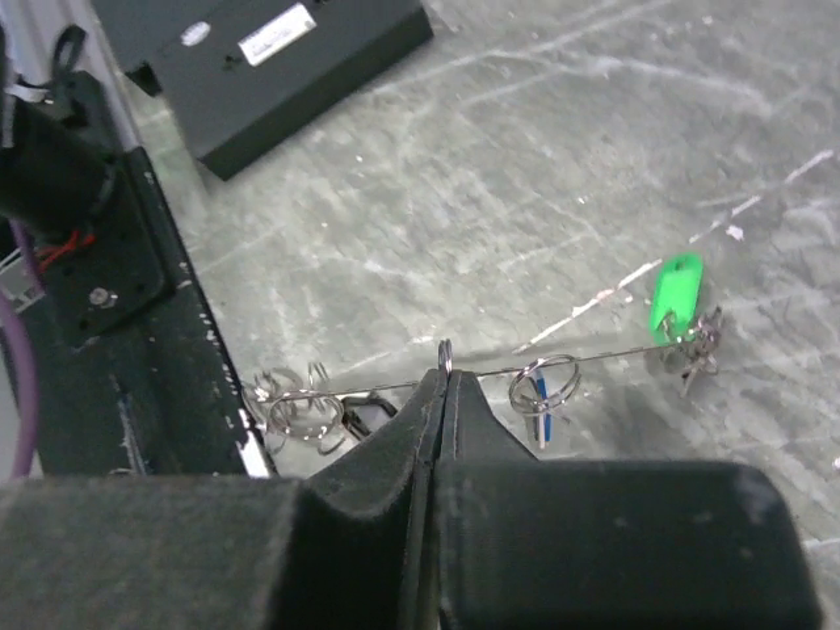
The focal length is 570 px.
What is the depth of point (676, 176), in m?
0.288
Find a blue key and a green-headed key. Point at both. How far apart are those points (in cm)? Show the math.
Blue key: pixel (544, 394), depth ≈ 26.9 cm
Green-headed key: pixel (676, 299), depth ≈ 25.5 cm
Offset in the image plane ≈ 7.3 cm
Depth offset = 26.9 - 25.5 = 1.4 cm
Straight-line distance = sqrt(offset in the image plane^2 + depth offset^2) = sqrt(7.3^2 + 1.4^2) = 7.4 cm
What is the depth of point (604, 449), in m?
0.256
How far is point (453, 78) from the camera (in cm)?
33.5
